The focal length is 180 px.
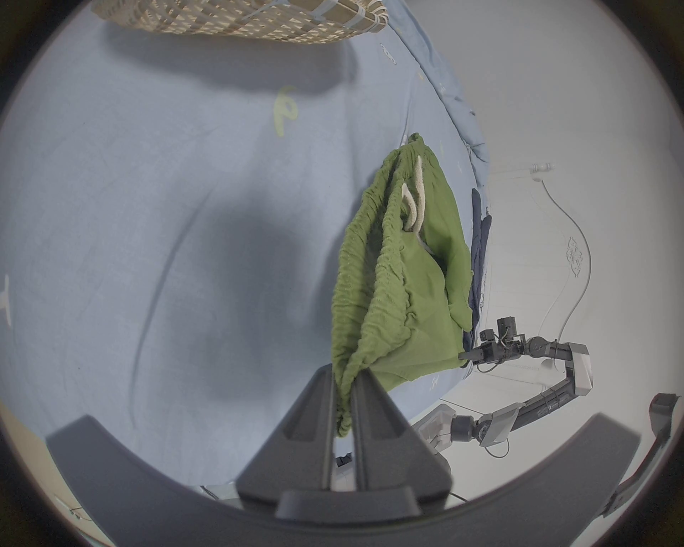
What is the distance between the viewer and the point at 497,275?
2.816 ft

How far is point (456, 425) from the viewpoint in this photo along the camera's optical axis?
38.4cm

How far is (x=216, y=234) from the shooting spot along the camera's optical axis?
8.7cm

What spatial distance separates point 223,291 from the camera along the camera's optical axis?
0.090m

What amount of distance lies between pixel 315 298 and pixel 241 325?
2.18 inches

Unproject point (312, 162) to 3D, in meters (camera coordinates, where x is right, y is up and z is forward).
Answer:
(-0.023, 0.083, 0.126)

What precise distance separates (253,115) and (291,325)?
145mm

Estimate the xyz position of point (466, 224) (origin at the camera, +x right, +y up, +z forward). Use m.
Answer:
(0.390, 0.152, 0.508)

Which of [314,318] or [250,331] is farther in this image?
[314,318]

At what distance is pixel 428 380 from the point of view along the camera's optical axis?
321 millimetres

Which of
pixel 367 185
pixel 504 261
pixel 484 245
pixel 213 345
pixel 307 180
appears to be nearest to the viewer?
pixel 213 345

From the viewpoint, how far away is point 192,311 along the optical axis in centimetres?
7.8

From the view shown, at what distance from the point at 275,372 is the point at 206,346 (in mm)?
49

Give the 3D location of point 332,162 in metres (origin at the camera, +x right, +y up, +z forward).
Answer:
(-0.009, 0.091, 0.139)

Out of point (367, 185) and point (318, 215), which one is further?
point (367, 185)

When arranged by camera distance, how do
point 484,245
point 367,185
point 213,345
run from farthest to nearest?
point 484,245
point 367,185
point 213,345

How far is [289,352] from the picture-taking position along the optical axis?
119 millimetres

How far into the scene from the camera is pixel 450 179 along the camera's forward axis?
1.273 feet

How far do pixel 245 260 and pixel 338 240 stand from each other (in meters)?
0.074

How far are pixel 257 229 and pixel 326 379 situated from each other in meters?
0.092

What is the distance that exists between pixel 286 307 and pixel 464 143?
98.8 cm

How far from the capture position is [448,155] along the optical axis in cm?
39.6

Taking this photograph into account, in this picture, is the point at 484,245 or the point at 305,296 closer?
the point at 305,296
